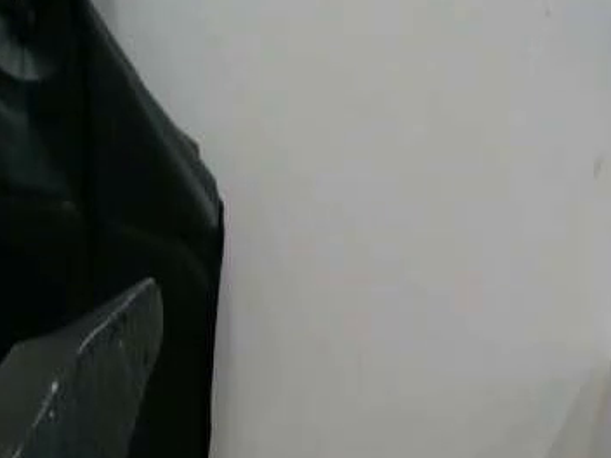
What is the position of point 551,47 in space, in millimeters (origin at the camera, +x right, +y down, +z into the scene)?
(199, -110, 454)

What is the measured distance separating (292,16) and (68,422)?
15.07 inches

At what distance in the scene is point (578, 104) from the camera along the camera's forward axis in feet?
1.51

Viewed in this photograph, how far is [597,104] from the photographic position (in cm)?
46.0

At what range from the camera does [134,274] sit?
42.0cm

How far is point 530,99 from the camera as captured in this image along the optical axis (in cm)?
45.7

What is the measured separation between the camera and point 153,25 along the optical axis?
0.44m

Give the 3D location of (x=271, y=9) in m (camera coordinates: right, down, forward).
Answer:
(-0.026, -0.124, 0.440)

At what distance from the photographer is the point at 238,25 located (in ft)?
1.44

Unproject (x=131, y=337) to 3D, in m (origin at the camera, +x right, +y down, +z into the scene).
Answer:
(-0.034, 0.016, 0.109)

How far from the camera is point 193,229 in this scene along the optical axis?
1.339 ft

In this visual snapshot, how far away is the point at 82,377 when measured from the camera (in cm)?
9.2

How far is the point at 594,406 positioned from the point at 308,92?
1.084 feet

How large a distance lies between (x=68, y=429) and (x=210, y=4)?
38.2 centimetres

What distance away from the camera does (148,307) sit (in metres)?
0.12
